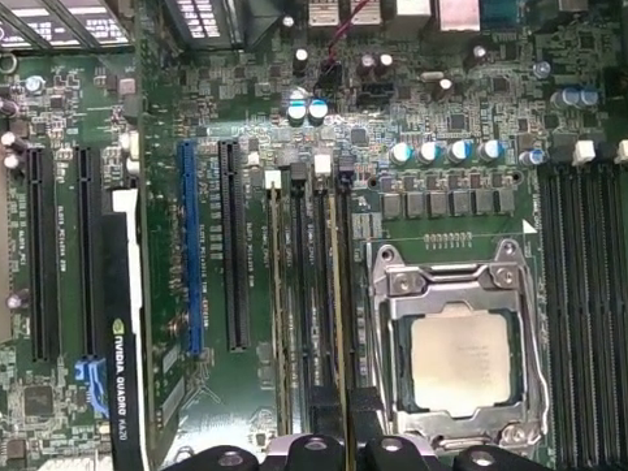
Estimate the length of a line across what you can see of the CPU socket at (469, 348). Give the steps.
True span ≈ 7.6 cm
Edges: (369, 353), (538, 346)
Span in pixels = √((538 - 369)² + (353 - 346)²) = 169 px
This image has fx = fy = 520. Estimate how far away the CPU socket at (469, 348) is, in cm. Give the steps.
Depth = focal length × true span / span in pixels = 520 × 7.6 / 169 = 23.4 cm
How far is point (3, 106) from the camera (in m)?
0.212
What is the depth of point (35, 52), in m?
0.224
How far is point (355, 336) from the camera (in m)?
0.227
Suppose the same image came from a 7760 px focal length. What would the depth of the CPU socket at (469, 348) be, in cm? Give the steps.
Depth = focal length × true span / span in pixels = 7760 × 7.6 / 169 = 349.0 cm
